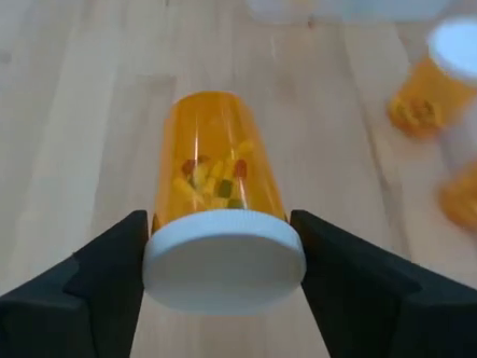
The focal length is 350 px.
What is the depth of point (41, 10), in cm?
31.8
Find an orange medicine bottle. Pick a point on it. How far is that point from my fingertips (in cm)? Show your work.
Where the fingertips would meet: at (222, 228), depth ≈ 11.0 cm
Orange medicine bottle: at (224, 257), depth ≈ 8.6 cm
Forward = object depth - fingertip depth = 8.6 - 11.0 = -2.4 cm
Right of the fingertips ≈ -0.2 cm
Down from the fingertips ≈ 0.3 cm
Distance = √(forward² + right² + down²) = √((-2.4)² + (-0.2)² + 0.3²) = 2.4 cm
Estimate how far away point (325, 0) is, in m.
0.28
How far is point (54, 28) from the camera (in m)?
0.30
